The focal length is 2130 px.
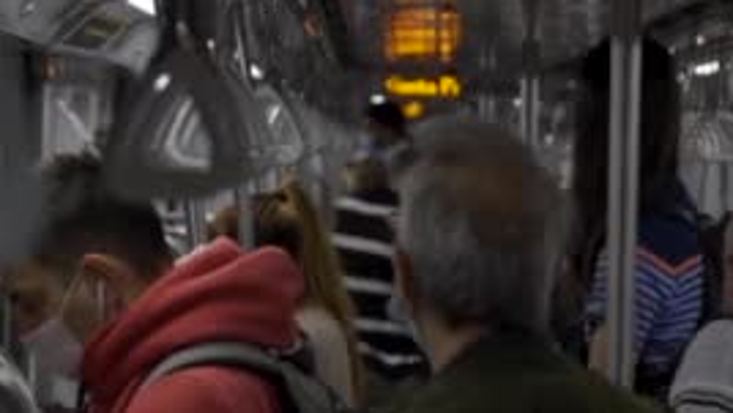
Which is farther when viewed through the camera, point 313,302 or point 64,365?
point 313,302

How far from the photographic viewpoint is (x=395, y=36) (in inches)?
448

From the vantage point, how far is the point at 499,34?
1065cm

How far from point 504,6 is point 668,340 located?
12.8 ft

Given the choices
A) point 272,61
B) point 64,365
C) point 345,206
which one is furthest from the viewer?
point 345,206

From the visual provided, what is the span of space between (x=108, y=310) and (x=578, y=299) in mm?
1906

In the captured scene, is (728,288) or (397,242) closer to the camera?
(397,242)

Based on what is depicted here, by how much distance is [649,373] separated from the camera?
487 cm

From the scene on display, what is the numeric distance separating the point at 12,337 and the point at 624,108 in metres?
3.19

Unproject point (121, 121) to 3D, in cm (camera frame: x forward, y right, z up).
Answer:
(187, -21, 7)

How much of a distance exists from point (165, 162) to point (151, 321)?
4.22 ft

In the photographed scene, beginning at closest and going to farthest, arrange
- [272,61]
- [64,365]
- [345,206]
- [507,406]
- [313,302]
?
[507,406] → [64,365] → [272,61] → [313,302] → [345,206]

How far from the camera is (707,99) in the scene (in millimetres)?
8825

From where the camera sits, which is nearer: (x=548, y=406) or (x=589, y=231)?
(x=548, y=406)

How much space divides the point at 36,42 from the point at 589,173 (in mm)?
1719

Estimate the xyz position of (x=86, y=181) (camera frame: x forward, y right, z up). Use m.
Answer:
(1.75, -0.23, 0.02)

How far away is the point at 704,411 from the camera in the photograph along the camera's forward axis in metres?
4.13

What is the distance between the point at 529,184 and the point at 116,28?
12.5ft

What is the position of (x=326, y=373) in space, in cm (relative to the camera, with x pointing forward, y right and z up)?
(507, -9, -40)

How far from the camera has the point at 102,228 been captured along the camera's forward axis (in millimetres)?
3475

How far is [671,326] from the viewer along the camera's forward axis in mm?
4857

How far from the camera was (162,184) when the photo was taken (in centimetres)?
187

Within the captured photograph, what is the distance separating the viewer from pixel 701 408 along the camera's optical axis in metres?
4.13
